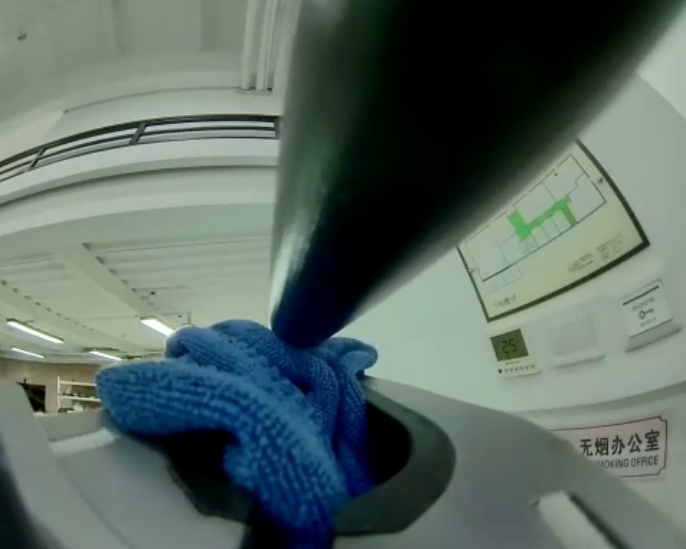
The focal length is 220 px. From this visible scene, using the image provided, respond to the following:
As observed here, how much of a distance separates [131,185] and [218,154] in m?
0.519

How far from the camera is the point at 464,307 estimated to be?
0.422m

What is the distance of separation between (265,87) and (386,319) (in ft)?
9.921

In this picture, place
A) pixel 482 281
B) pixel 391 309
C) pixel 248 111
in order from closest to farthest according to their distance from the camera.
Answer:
pixel 482 281
pixel 391 309
pixel 248 111

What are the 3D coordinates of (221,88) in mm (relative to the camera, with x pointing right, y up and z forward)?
(-1493, 2373, 1972)

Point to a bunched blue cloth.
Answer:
(251, 421)

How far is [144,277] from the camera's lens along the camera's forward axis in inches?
64.01

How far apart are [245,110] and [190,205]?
5.541ft

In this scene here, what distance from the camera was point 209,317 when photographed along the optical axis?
9.135 feet

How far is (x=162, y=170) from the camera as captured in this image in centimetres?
90.0

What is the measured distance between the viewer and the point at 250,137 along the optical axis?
1532 millimetres

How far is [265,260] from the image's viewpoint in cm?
198.0

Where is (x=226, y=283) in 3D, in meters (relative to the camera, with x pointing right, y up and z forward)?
(-1.236, -0.097, 2.123)

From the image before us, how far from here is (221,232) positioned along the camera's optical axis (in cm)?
115.6

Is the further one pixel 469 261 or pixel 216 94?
pixel 216 94

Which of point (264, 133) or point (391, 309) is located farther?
point (264, 133)

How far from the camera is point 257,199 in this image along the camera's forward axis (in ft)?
3.406

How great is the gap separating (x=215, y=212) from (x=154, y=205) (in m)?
0.320
